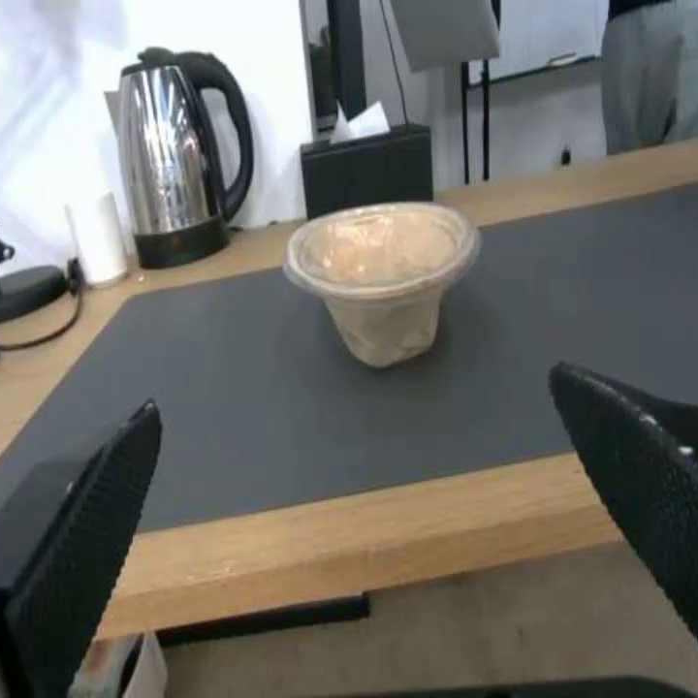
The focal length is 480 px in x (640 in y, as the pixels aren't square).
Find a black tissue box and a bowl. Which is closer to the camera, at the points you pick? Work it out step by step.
Black tissue box: at (382, 168), depth ≈ 72.0 cm
Bowl: at (382, 263), depth ≈ 44.4 cm
Depths: 44.4 < 72.0
Closer: bowl
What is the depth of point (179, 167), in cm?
68.8
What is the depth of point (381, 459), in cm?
27.8
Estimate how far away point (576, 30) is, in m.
2.56
